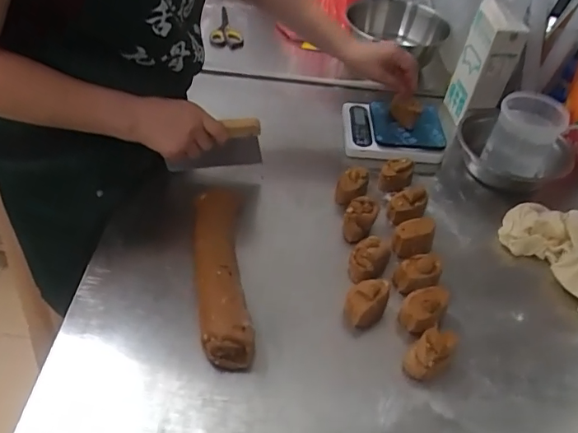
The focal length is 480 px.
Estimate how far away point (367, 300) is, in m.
0.591
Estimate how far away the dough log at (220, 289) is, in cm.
63.6
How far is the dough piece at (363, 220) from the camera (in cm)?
71.0
